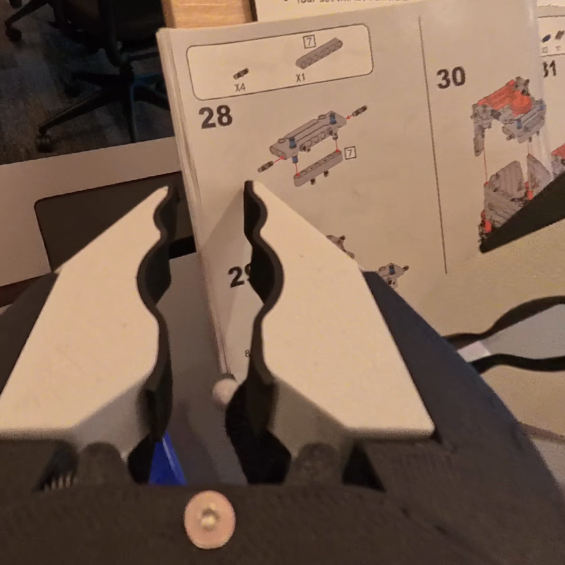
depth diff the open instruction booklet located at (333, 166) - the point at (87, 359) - 8.6 centimetres.
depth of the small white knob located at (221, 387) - 16.2 centimetres.
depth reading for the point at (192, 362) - 33.7 centimetres.
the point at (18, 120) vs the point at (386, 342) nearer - The point at (386, 342).
